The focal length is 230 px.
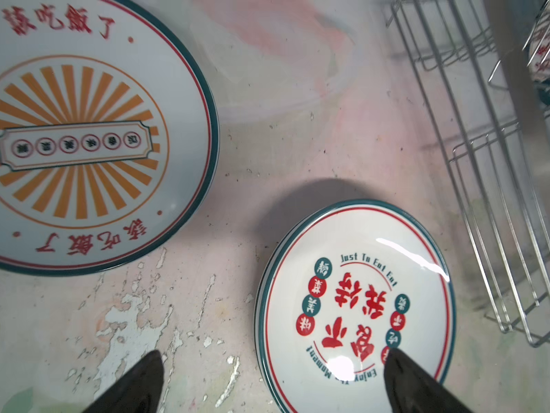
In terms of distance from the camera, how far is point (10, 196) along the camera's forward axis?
0.472ft

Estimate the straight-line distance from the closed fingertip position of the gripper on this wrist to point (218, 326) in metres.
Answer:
0.12

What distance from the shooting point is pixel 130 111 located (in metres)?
0.17

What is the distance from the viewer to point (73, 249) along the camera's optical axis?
14.5 cm

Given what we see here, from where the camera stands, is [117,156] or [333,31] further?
[333,31]

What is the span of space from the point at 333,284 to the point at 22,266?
0.23m

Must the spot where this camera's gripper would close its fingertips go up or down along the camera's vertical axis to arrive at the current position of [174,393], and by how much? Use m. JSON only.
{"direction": "down", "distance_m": 0.086}

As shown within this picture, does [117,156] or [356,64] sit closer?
[117,156]

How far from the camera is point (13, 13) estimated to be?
15.6 cm

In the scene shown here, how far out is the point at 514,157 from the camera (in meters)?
0.34

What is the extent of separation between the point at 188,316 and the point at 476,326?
0.34 m

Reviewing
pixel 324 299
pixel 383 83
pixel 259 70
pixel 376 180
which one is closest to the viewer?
pixel 324 299

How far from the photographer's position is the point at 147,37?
0.577ft

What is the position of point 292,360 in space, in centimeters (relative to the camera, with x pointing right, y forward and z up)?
(1.5, 19.1, -12.5)

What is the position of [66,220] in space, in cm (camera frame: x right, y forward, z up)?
(-13.8, 15.1, -0.9)

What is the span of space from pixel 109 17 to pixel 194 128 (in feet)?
0.29

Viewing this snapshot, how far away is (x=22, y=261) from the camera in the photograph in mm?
133

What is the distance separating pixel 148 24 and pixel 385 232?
9.89 inches

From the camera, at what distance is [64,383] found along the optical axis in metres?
0.16

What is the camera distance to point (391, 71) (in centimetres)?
29.3

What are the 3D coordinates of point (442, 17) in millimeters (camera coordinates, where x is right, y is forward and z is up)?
(220, 330, 231)

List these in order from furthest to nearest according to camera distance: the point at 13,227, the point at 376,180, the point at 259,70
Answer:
the point at 376,180 > the point at 259,70 > the point at 13,227

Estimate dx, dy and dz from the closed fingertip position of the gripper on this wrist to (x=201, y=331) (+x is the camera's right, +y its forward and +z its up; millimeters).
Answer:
(-61, 102, -43)

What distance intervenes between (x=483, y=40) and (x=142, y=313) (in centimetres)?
52.4

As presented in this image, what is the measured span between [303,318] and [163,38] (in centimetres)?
23.6

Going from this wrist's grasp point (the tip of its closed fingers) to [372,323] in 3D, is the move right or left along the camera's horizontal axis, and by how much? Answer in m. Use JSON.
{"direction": "right", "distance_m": 0.099}

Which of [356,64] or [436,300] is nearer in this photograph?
[436,300]
